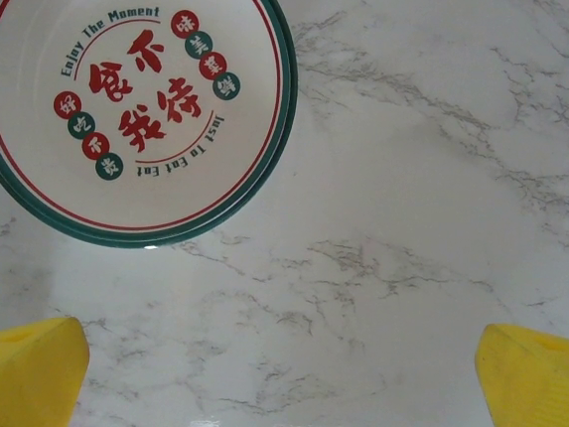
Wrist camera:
Which of these two is further from the camera: the round plate seen at 131,103, the point at 429,318?
the point at 429,318

Which one's further back, the point at 320,56 or the point at 82,205?
the point at 320,56

camera to the point at 320,128 longer than camera to the point at 58,203? Answer yes or no.
yes

camera to the point at 412,381 distance pls
A rough figure will do. Don't use digits.
twenty-seven centimetres

How far is the round plate seen at 131,103 from the point at 320,128? A rough figure will do. Don't use digits.
twelve centimetres

If you stretched a string from the point at 412,381 straight to the point at 58,203, how long would it be? A rough figure will do. Don't use digits.
twenty-six centimetres

